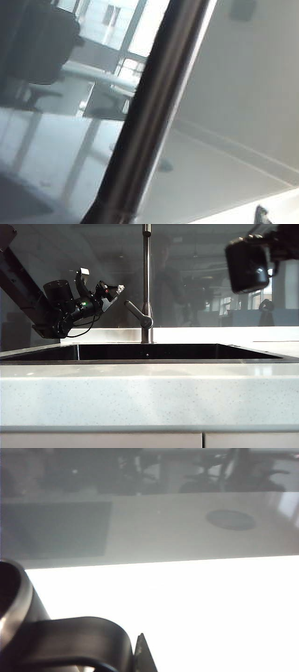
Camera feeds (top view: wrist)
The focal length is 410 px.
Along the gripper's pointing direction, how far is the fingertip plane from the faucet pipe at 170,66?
Around 11.1 cm to go.

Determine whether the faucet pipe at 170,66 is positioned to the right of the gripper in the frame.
Yes.

